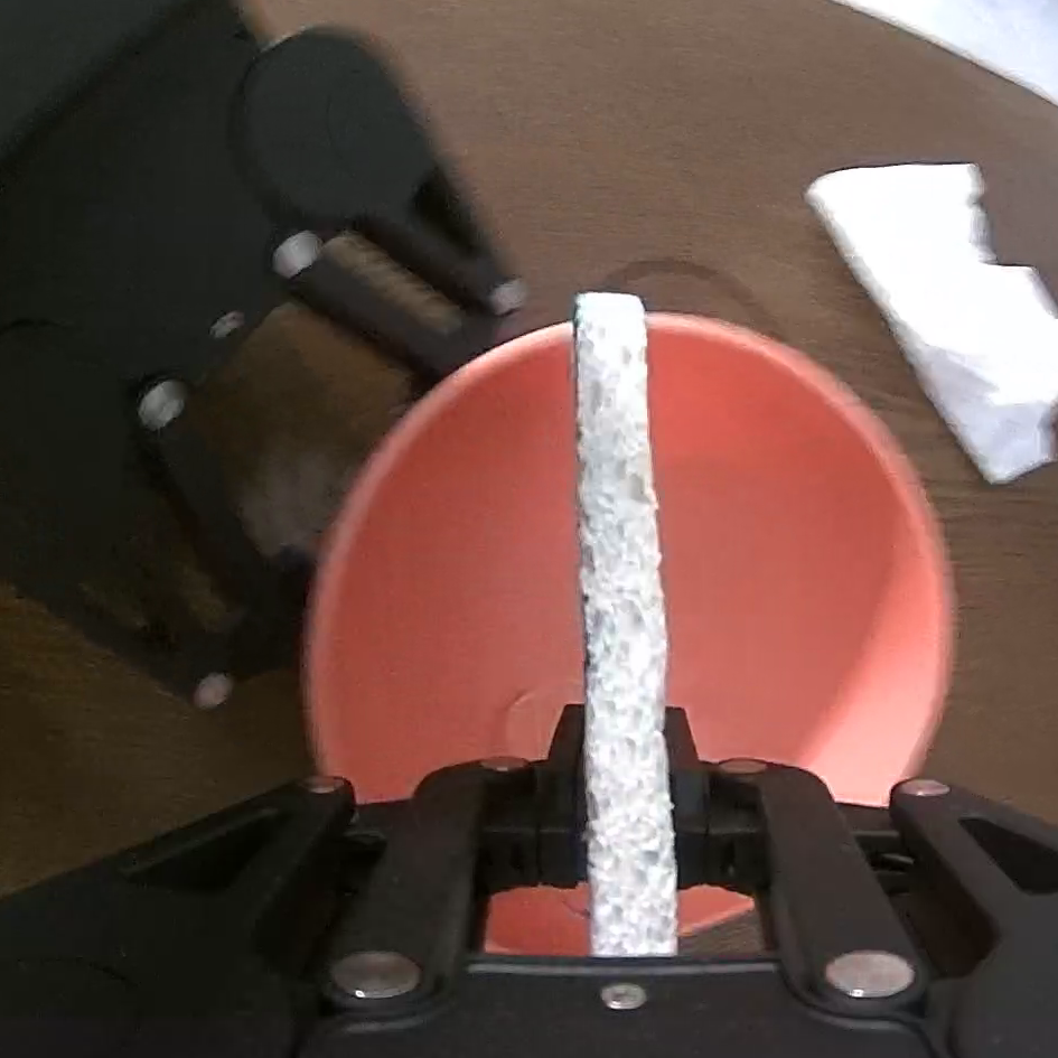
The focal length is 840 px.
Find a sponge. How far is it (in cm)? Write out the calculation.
Pixel: (621, 544)
Opposite edges: (582, 627), (667, 623)
Size in pixels = √((667 − 582)² + (627 − 623)²) = 85 px
True size ≈ 1.1 cm
Depth = focal length × true size / size in pixels = 840 × 1.1 / 85 = 10.9 cm
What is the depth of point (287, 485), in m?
0.233
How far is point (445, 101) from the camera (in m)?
0.268
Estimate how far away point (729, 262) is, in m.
0.310
